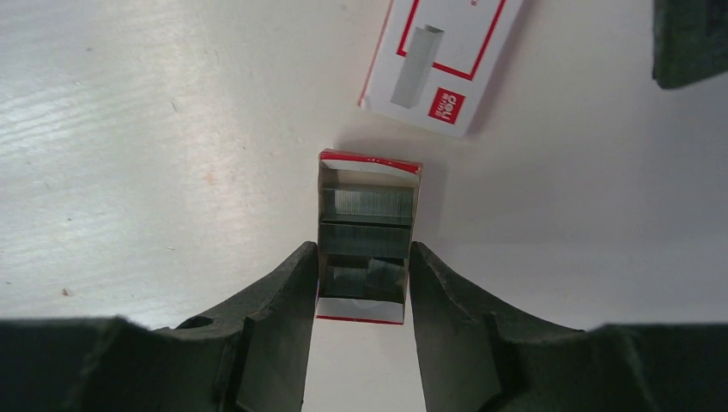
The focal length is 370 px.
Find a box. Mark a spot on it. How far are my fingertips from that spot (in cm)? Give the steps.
Where the fingertips would meet: at (362, 249), depth ≈ 14.9 cm
Box: at (443, 38), depth ≈ 11.7 cm
Forward = object depth - fingertip depth = 11.7 - 14.9 = -3.2 cm
Right of the fingertips ≈ 2.6 cm
Down from the fingertips ≈ -7.1 cm
Total distance = √(forward² + right² + down²) = √((-3.2)² + 2.6² + (-7.1)²) = 8.2 cm
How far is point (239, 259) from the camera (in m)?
0.17
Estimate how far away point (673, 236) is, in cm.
15.3
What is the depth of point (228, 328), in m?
0.07
